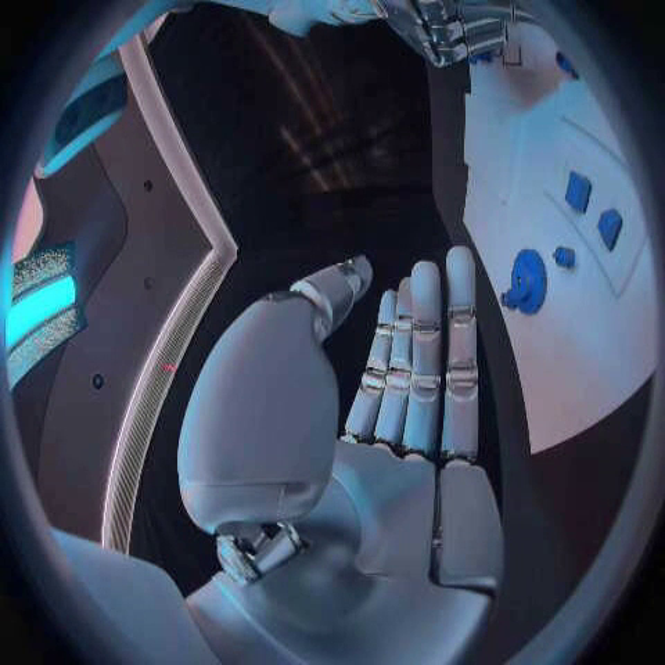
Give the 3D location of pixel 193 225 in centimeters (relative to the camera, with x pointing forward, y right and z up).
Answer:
(117.1, -114.1, 68.9)

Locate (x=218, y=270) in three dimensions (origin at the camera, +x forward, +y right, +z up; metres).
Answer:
(1.437, -1.026, 0.430)

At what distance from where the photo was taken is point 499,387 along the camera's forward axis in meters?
0.228

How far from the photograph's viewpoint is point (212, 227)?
1.316 m

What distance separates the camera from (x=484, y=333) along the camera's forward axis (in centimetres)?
28.9

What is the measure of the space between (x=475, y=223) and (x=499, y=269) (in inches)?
4.23

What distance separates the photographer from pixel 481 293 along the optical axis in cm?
29.4

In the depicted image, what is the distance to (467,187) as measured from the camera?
275mm

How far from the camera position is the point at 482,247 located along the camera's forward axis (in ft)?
0.854

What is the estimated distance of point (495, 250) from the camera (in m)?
0.217

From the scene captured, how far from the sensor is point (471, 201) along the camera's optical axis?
27.0 cm

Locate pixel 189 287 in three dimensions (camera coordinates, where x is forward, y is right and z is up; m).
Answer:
(1.241, -1.182, 0.288)

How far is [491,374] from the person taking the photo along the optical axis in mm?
259
